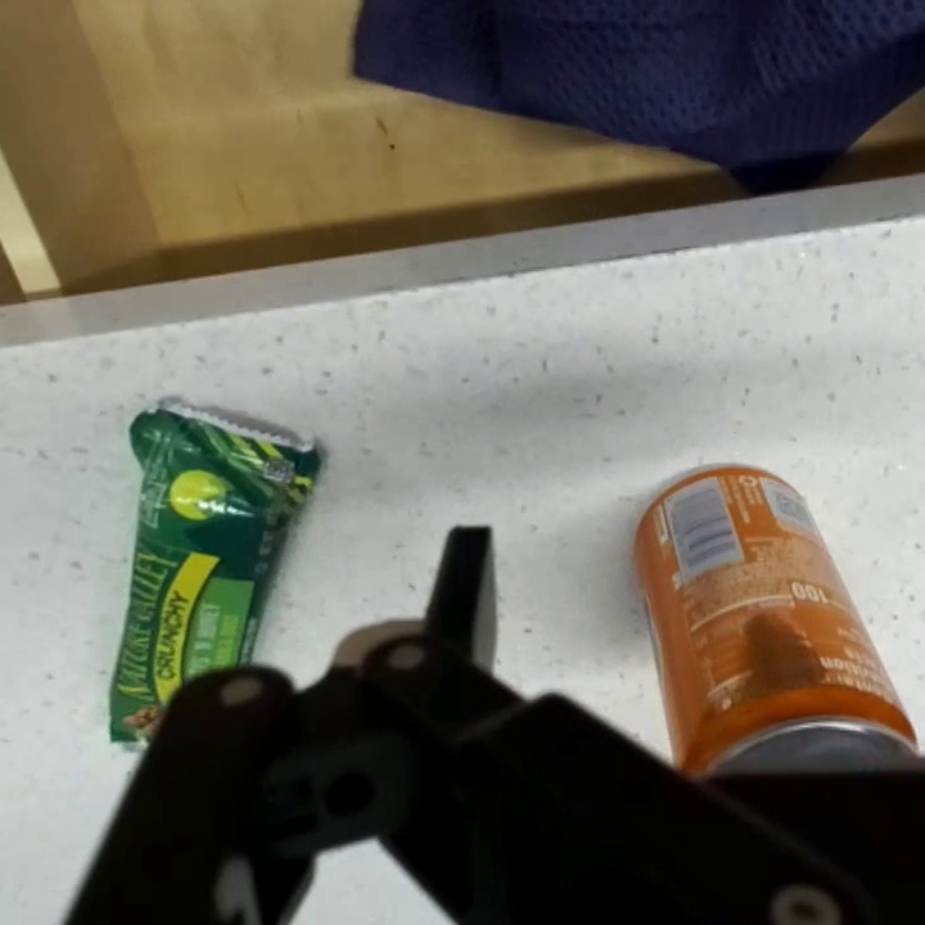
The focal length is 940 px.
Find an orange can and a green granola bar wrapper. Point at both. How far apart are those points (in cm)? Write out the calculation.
Orange can: at (783, 704), depth ≈ 21.2 cm
Green granola bar wrapper: at (229, 470), depth ≈ 26.6 cm
Offset in the image plane ≈ 15.3 cm
Depth offset = 26.6 − 21.2 = 5.4 cm
Straight-line distance = √(offset in the image plane² + depth offset²) = √(15.3² + 5.4²) = 16.2 cm
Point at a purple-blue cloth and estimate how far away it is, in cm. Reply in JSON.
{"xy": [748, 85], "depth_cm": 31.6}
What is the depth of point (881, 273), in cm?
26.5
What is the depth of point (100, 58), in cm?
35.7
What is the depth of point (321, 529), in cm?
29.4
